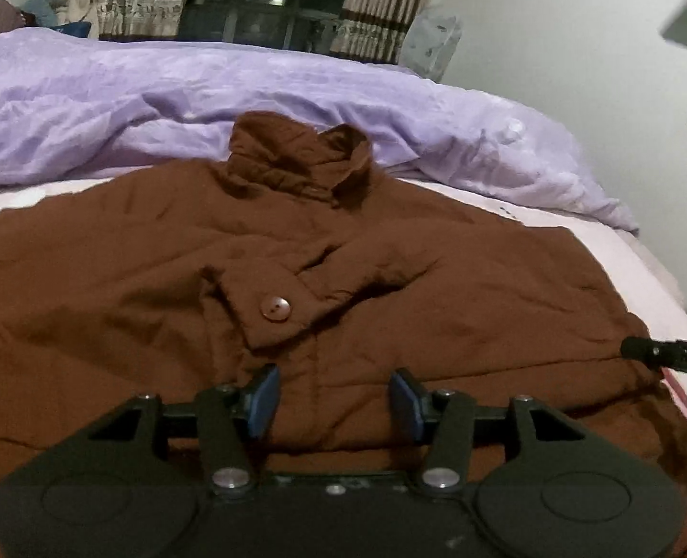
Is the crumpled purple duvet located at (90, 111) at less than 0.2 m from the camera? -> No.
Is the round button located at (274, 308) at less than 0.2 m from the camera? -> Yes.
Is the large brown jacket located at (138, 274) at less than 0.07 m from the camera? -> No.
